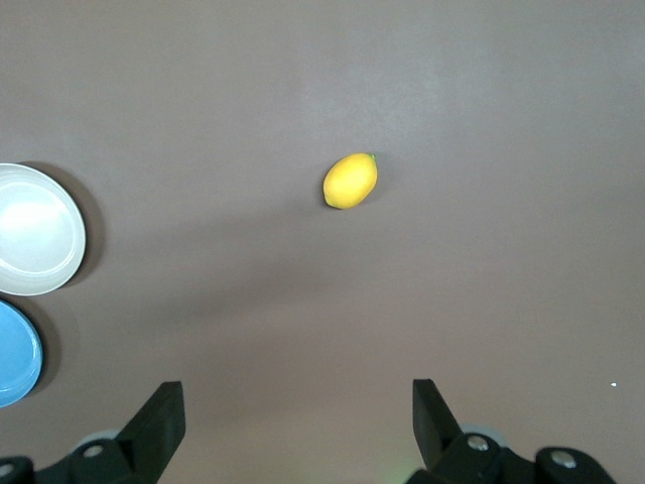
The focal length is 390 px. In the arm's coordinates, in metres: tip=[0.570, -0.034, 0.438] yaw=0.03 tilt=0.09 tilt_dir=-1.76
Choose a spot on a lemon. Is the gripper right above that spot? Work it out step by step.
Lemon: pixel (350, 180)
Where the gripper would land: (320, 225)
Gap right in the picture ≈ 0.042 m
Gap up in the picture ≈ 0.069 m
Picture right, in the arm's axes = (cos(yaw), sin(yaw)) = (cos(0.03), sin(0.03)) = (1.000, 0.030)
Picture up, in the arm's axes = (-sin(yaw), cos(yaw)) = (-0.030, 1.000)
Move = gap right × picture right + gap up × picture up = 0.042 × (1.000, 0.030) + 0.069 × (-0.030, 1.000) = (0.040, 0.070) m
Goal = tip + move = (0.570, -0.034) + (0.040, 0.070) = (0.610, 0.036) m
Distance to move = √(0.040² + 0.070²) = 0.081 m
Lined up (within 0.02 m)? 0.081 ≥ 0.02, so no
